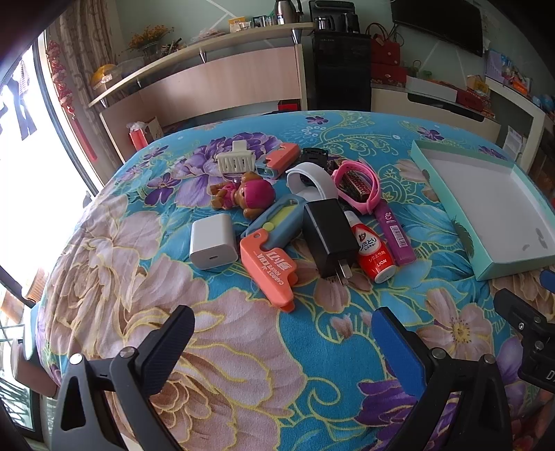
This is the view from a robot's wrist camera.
how far away is the spot at pixel x=137, y=298 from the camera in this shot
[cm]
Estimated at 17.5 centimeters.
Give me the depth of the spot at pixel x=381, y=85. [cm]
The spot at pixel x=381, y=85 sits about 100.6 centimeters away.
What's the camera's distance to the spot at pixel x=295, y=426? [cm]
About 10.2 centimeters.
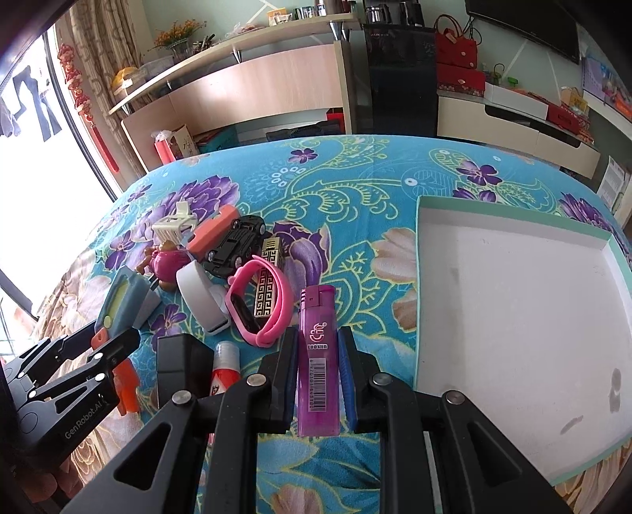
how far away is the spot at pixel x=252, y=108 from the camera in this shot
[cm]
Estimated at 120.4 centimeters.
Give me the depth of the spot at pixel x=338, y=449. [cm]
The spot at pixel x=338, y=449 sits about 11.4 centimeters away.
What's the camera's distance to the spot at pixel x=267, y=152? [cm]
About 35.3 centimeters.
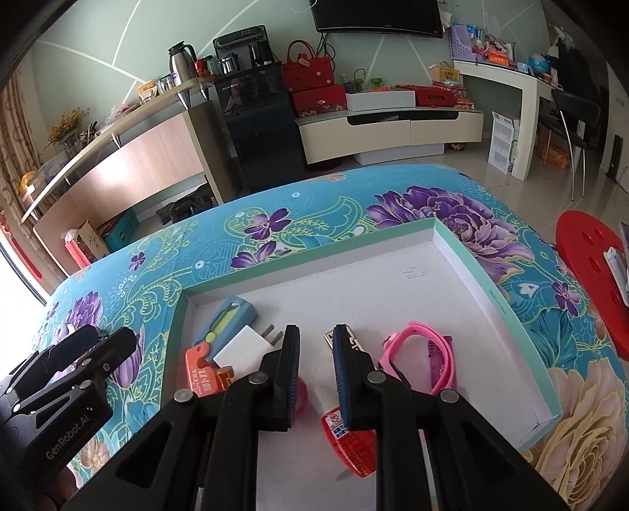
how far away is the spot at pixel x=371, y=425 from the camera in this shot
[cm]
Estimated at 6.3 centimeters.
Give me the depth of the spot at pixel x=163, y=353. [cm]
The spot at pixel x=163, y=353 sits about 21.8 centimeters away.
What's the camera's distance to the spot at pixel x=115, y=236? [cm]
About 120.5 centimeters.
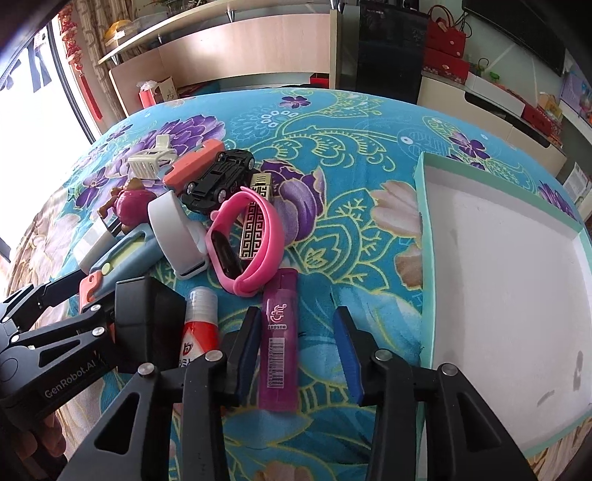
how far away is the spot at pixel x=343, y=285 from the camera in this shot
[cm]
Estimated at 13.4 centimeters.
Give me the depth of the spot at pixel x=329, y=295. [cm]
The spot at pixel x=329, y=295 sits about 13.1 centimeters away.
What's the camera's distance to the spot at pixel x=178, y=380? [cm]
About 6.1 centimeters.
